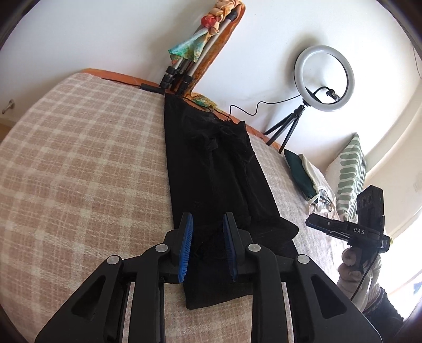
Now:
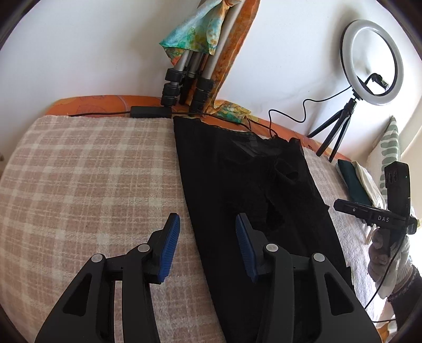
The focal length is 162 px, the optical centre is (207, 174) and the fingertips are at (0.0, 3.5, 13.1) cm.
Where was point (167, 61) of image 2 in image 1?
[169, 61]
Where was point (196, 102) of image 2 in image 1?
[181, 89]
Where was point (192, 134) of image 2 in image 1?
[174, 102]
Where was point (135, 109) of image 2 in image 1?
[143, 85]
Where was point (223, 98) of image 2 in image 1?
[197, 92]
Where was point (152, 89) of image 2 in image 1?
[154, 78]
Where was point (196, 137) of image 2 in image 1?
[176, 104]
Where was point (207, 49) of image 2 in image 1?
[193, 59]
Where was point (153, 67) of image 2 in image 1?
[160, 63]
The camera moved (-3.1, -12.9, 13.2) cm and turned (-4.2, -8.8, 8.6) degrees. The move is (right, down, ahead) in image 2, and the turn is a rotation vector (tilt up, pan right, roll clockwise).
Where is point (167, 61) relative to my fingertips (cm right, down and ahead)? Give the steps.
In image 1: (169, 61)
Lens distortion: too large to triangulate
Depth ≈ 22.9 cm
Right of the camera ≈ -7.1 cm
Down from the camera ≈ -20.2 cm
Offset = (right, down, depth) - fingertips = (-7.1, -20.2, 22.9) - (0.0, 3.5, 13.1) = (-7.1, -23.7, 9.8) cm
Between the fingers? no
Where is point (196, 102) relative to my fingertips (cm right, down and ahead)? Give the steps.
In image 1: (181, 89)
Lens distortion: too large to triangulate
Depth ≈ 24.7 cm
Right of the camera ≈ -1.8 cm
Down from the camera ≈ -11.9 cm
Offset = (right, down, depth) - fingertips = (-1.8, -11.9, 24.7) - (0.0, 3.5, 13.1) = (-1.8, -15.4, 11.6) cm
Between the fingers? no
